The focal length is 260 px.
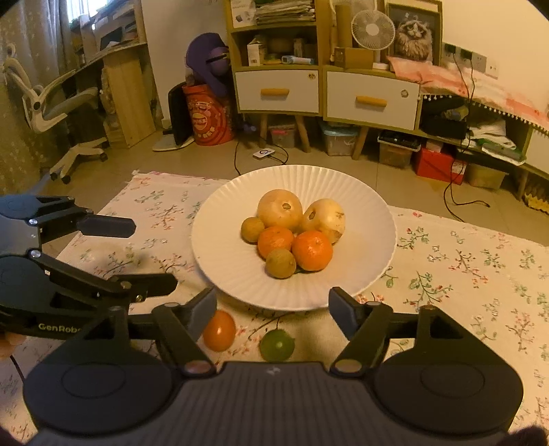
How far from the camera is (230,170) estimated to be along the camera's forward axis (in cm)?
106.8

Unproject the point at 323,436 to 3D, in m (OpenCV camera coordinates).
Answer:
(0.009, 0.037, 0.035)

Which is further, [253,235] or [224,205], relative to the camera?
[224,205]

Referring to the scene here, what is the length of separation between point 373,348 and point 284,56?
3.622 feet

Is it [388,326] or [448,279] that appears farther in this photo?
[448,279]

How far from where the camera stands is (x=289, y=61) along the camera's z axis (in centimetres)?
86.3

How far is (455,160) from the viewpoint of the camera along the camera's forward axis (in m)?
0.82

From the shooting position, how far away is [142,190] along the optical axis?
0.40 metres

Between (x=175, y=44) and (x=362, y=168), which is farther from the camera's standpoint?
(x=175, y=44)

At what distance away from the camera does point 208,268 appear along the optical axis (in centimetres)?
22.1

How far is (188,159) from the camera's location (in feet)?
3.94

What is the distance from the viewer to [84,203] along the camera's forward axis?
1.05m

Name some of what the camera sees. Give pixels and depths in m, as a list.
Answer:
- small orange fruit (219, 330): 0.194 m
- floral cloth (463, 274): 0.224 m
- white plate (223, 246): 0.258 m
- green fruit (276, 344): 0.186 m

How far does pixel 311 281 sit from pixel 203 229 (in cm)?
12.3

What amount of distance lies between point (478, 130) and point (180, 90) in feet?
4.58

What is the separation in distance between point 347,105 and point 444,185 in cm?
52.3

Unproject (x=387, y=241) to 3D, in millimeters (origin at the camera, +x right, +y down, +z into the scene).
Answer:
(111, 8, 228)

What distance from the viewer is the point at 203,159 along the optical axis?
1.18 m
